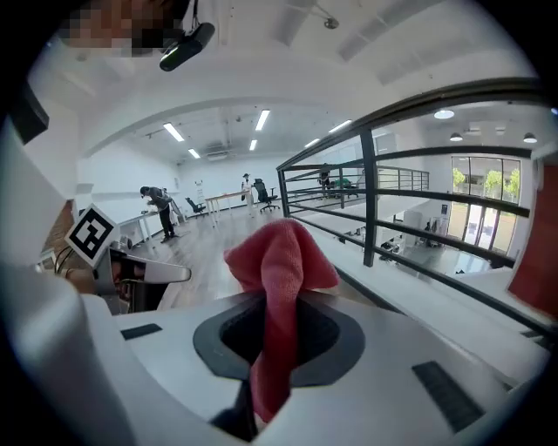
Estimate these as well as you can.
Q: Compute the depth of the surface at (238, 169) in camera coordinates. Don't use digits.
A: eighteen feet
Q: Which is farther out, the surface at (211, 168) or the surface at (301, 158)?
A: the surface at (211, 168)
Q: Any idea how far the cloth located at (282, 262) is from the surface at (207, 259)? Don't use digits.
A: six feet
